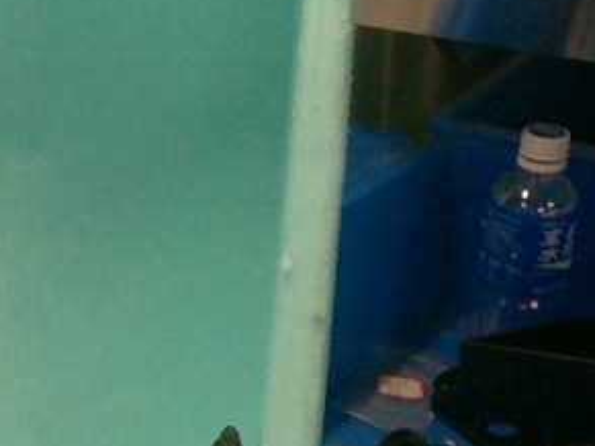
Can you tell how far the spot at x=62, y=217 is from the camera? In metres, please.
Roughly 0.171 metres.
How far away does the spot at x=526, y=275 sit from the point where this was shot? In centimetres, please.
Roughly 61.2 centimetres.
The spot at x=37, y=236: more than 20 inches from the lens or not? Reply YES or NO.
NO.
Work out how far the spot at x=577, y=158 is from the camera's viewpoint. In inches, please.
Roughly 24.1 inches.
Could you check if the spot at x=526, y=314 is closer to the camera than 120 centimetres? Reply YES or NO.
YES.
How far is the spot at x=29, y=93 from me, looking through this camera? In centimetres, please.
Roughly 17.9 centimetres.
